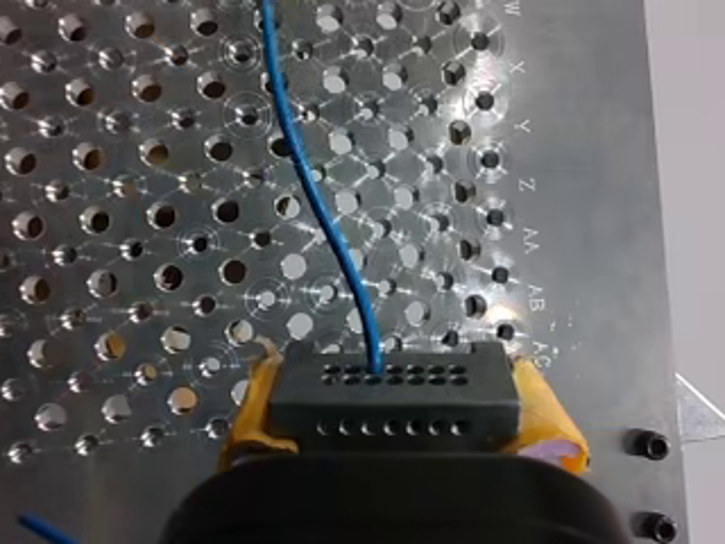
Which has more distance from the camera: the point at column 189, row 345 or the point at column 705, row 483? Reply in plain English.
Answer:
Given the point at column 705, row 483 and the point at column 189, row 345, the farther one from the lens is the point at column 705, row 483.
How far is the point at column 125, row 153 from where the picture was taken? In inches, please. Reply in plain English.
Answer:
In this image, the depth of the point at column 125, row 153 is roughly 8.6 inches.
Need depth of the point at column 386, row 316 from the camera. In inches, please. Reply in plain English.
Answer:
The point at column 386, row 316 lies at roughly 9.0 inches from the camera.
